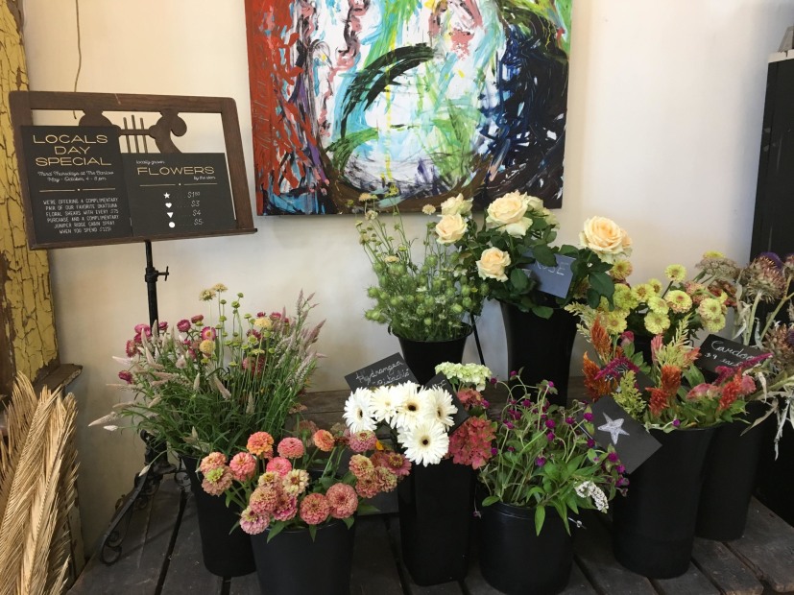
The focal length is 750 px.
how long the flower arrangement on table @ 217,374 in real life
=> Roughly 1.6 ft.
Before I do anything, I need to know how wide the tall black vase @ 662,507 is.
=> Maybe 0.5 ft.
Please compute the straight-line distance between the tall black vase @ 662,507 and the metal easel stand @ 150,456.
=> It comes to 3.5 ft.
